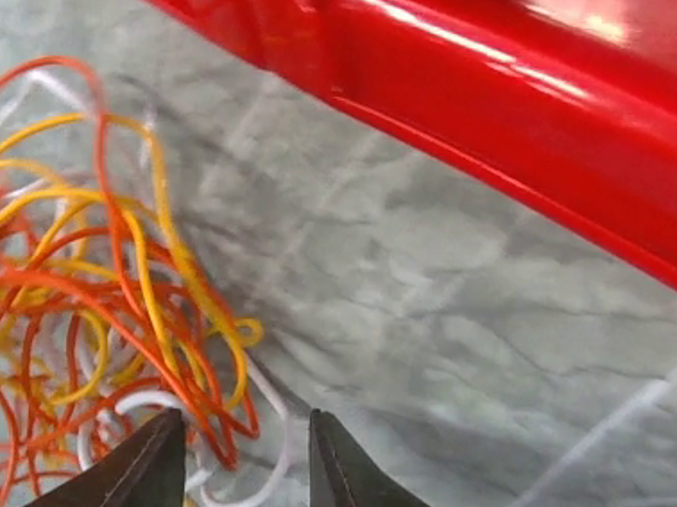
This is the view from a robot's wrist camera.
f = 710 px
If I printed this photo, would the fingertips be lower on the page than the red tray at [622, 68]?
Yes
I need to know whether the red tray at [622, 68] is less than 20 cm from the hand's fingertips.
Yes
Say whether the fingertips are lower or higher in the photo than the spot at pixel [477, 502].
Higher
